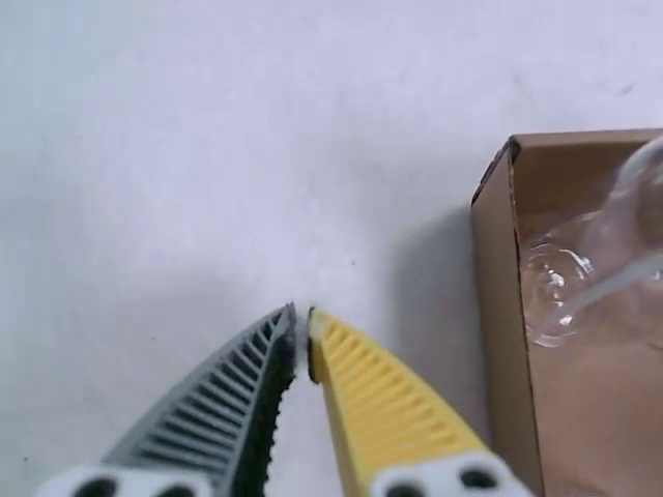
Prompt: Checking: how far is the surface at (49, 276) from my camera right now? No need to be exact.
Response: 8 inches.

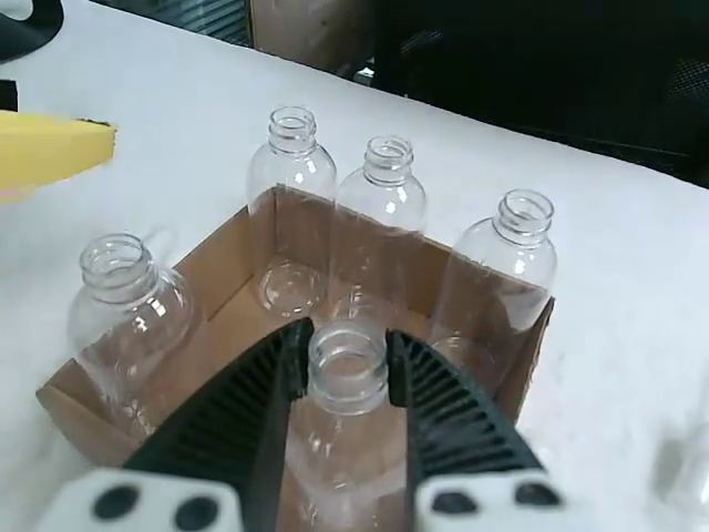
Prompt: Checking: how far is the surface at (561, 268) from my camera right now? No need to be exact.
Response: 13 inches.

